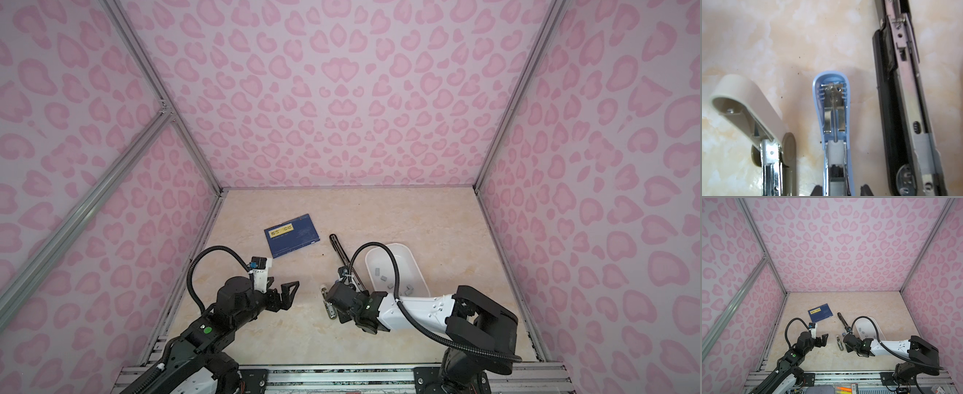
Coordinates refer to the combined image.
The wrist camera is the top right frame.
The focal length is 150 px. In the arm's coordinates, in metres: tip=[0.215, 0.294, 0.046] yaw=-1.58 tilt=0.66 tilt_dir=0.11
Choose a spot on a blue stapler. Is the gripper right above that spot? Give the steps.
Blue stapler: at (834, 123)
Where the gripper would land: (841, 182)
Gap right in the picture ≈ -0.005 m
Gap up in the picture ≈ 0.044 m
Picture right, in the arm's axes = (cos(yaw), sin(yaw)) = (cos(-1.58), sin(-1.58)) = (-0.009, -1.000)
Picture up, in the arm's axes = (-sin(yaw), cos(yaw)) = (1.000, -0.009)
Move = gap right * picture right + gap up * picture up = -0.005 * (-0.009, -1.000) + 0.044 * (1.000, -0.009) = (0.044, 0.005) m
Target = tip + move = (0.215, 0.294) + (0.044, 0.005) = (0.259, 0.299) m
Distance to move = sqrt(0.044^2 + 0.005^2) = 0.044 m
Lined up (within 0.02 m)? 0.044 >= 0.02, so no
